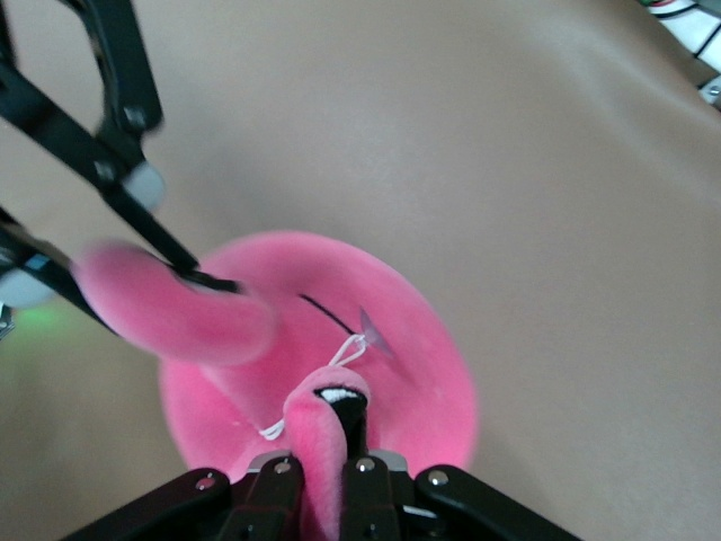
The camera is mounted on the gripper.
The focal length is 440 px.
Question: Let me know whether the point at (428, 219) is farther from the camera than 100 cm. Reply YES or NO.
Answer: NO

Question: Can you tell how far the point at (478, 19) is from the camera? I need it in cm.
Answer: 57.9 cm

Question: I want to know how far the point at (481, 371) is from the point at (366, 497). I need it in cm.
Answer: 40.7 cm

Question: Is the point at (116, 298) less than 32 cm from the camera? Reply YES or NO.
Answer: YES

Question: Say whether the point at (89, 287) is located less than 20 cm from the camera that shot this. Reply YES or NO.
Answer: YES

